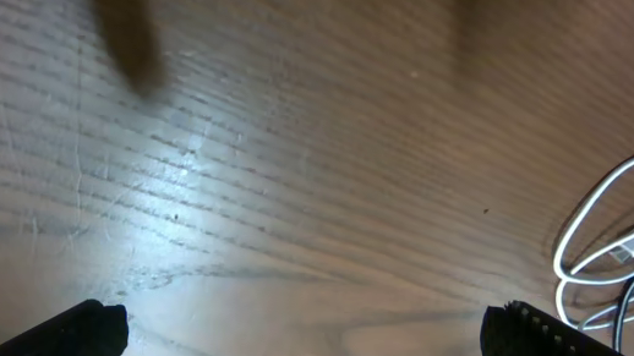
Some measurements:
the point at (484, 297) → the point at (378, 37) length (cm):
16.5
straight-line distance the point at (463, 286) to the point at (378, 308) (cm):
4.7
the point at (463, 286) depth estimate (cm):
21.3
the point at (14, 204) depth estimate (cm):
12.9
